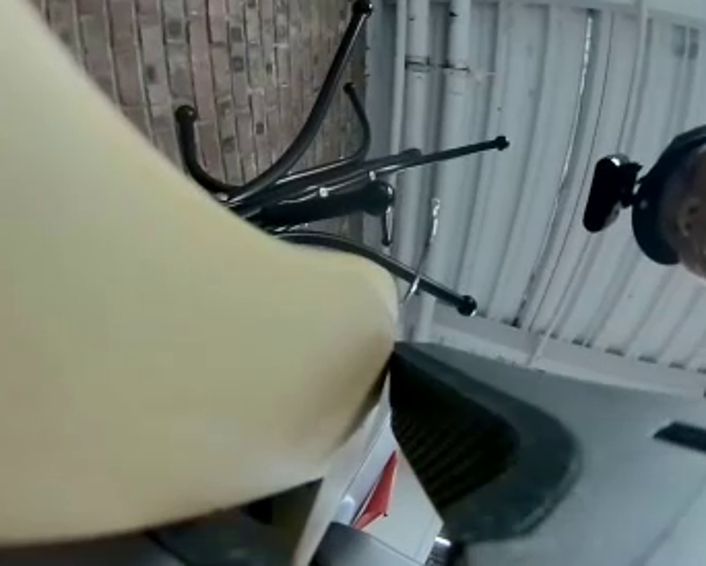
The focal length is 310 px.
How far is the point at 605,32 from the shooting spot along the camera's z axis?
34.88 inches

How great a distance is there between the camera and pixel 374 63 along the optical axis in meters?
1.208

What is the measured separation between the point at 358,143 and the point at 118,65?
111.3cm

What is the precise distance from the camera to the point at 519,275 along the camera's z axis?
1.869m

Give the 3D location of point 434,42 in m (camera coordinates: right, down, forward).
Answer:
(0.387, -1.054, 1.097)

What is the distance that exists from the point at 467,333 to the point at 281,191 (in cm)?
199.9

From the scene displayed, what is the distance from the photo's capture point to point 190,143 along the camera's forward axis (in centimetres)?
25.1

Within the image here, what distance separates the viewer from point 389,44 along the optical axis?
3.834 ft

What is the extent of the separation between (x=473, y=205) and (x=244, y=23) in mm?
1543

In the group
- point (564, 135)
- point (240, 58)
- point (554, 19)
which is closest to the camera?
point (240, 58)

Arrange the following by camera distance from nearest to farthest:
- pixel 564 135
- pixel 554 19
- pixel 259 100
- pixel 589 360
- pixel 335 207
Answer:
pixel 335 207, pixel 259 100, pixel 554 19, pixel 564 135, pixel 589 360

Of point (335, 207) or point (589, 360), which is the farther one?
point (589, 360)

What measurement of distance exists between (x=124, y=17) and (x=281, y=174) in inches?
22.34

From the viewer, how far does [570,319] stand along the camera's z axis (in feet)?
6.062

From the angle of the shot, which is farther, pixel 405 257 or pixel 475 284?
pixel 475 284

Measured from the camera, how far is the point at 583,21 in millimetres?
914

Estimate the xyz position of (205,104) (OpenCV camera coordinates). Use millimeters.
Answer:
(-374, -426, 637)

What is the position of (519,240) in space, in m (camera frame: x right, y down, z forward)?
(0.988, -0.212, 1.739)

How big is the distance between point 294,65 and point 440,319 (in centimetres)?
180.6

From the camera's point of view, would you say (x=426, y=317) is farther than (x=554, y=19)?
Yes

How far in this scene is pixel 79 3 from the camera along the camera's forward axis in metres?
0.295

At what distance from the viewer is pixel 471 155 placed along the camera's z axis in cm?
157.9

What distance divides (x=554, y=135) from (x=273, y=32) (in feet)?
4.662
